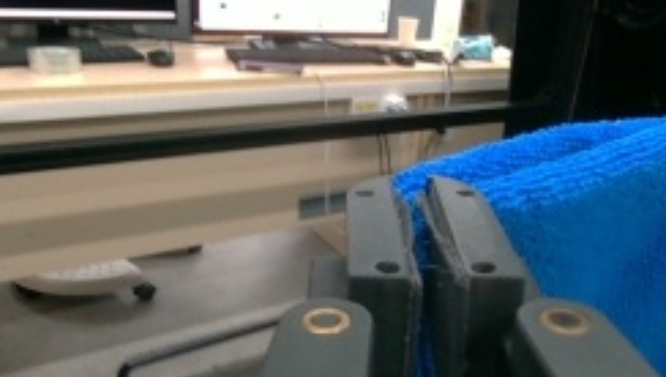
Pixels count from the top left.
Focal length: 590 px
the blue cloth at <588, 206> vs pixel <47, 206> closest: The blue cloth at <588, 206>
less depth (pixel <50, 211> vs pixel <317, 173>): Pixel <50, 211>
pixel <178, 28> or pixel <121, 222> farther away: Pixel <178, 28>
pixel <50, 88> distance from viewpoint: 1.18 metres
camera-to-pixel <610, 96> distance: 1.47 metres
3D distance between the blue cloth at <588, 206> and pixel <121, 222>: 1.34 metres
